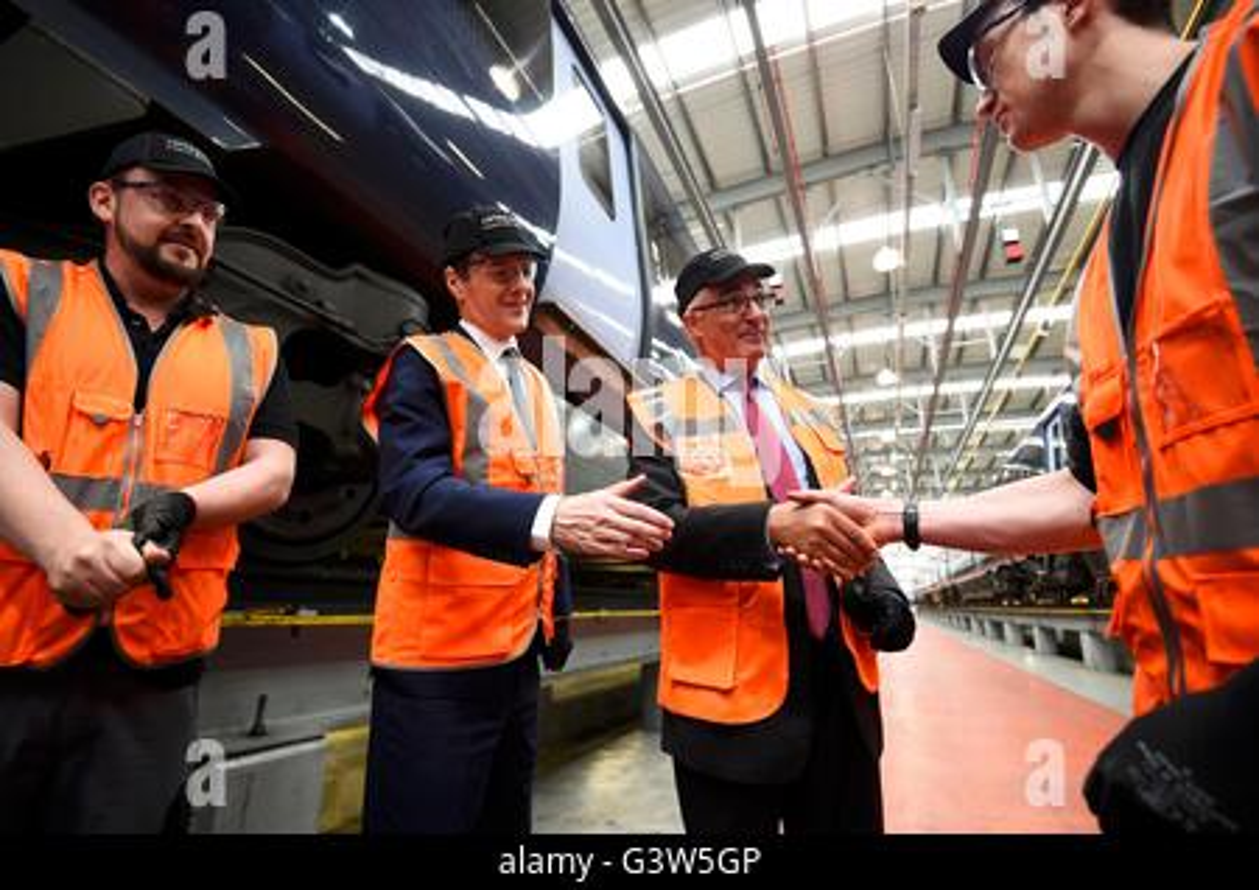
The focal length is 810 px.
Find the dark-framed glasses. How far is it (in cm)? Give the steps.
Pixel: (174, 200)
Endpoints: (113, 180), (225, 214)
Apparent size = √((225 − 113)² + (214 − 180)²) = 117 px
Actual size ≈ 21.6 cm
Distance from the camera = focal length × actual size / apparent size = 810 × 21.6 / 117 = 149.5 cm
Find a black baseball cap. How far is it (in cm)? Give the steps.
Pixel: (163, 158)
Endpoints: (116, 149), (230, 188)
Apparent size = √((230 − 116)² + (188 − 149)²) = 120 px
Actual size ≈ 21.8 cm
Distance from the camera = focal length × actual size / apparent size = 810 × 21.8 / 120 = 147.2 cm
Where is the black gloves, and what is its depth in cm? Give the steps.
Pixel: (160, 530)
Endpoints: (158, 594), (166, 493)
Apparent size = √((166 − 158)² + (594 − 493)²) = 101 px
Actual size ≈ 16.0 cm
Distance from the camera = focal length × actual size / apparent size = 810 × 16.0 / 101 = 128.3 cm
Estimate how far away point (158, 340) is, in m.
1.518
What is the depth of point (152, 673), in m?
1.364
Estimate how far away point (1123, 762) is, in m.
0.803
